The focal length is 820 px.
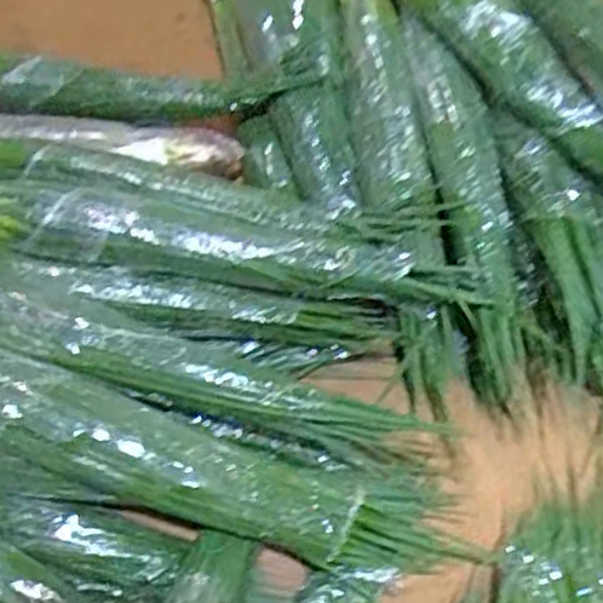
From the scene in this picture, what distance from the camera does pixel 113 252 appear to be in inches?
41.09

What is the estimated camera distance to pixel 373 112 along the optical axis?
1178mm

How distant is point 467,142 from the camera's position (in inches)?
44.22

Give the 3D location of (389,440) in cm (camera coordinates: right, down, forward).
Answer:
(11.0, 17.5, 103.8)

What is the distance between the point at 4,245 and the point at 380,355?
0.523 metres

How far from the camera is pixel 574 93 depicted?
3.557 ft

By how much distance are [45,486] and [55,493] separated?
0.61 inches

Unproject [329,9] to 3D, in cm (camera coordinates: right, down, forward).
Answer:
(4.2, -44.8, 127.0)

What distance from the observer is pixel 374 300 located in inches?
42.78

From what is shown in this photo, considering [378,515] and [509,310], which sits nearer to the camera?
[378,515]

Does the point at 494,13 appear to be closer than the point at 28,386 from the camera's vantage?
No

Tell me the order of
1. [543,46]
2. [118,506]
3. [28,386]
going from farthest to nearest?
[543,46] → [118,506] → [28,386]

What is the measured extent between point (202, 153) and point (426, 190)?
335 mm

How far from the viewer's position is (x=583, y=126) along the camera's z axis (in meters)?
1.073

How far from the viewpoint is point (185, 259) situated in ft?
3.457

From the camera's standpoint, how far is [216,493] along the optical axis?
877 millimetres

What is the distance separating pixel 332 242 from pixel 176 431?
34.9cm

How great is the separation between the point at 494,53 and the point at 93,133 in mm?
583

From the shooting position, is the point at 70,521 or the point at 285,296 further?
the point at 285,296

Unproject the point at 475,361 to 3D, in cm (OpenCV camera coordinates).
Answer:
(22.9, 8.0, 109.9)

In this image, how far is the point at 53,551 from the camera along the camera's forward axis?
3.099 feet

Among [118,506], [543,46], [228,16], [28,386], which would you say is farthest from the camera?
[228,16]

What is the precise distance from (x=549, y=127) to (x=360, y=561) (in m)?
0.600
